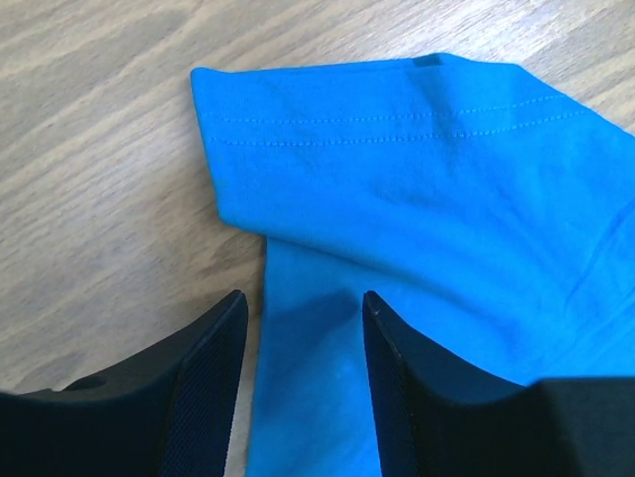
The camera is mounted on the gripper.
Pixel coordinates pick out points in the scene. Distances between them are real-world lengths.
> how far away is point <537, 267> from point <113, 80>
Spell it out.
Sixteen centimetres.
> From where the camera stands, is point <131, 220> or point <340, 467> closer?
Point <131, 220>.
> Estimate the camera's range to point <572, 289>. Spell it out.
Seventeen centimetres.
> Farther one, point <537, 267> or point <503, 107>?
Point <537, 267>.
